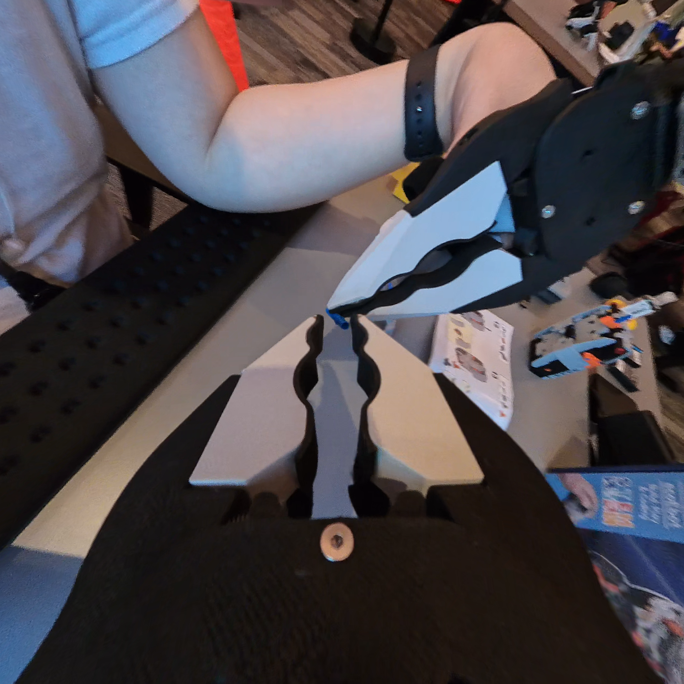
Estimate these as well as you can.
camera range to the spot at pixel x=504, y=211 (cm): 14.9
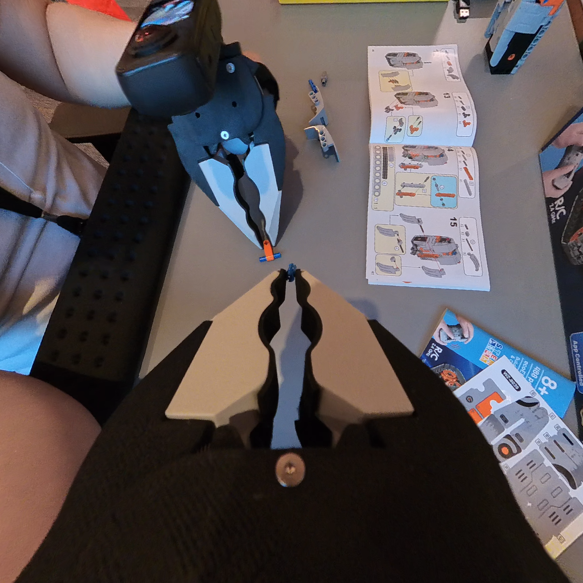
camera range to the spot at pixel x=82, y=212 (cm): 31.5
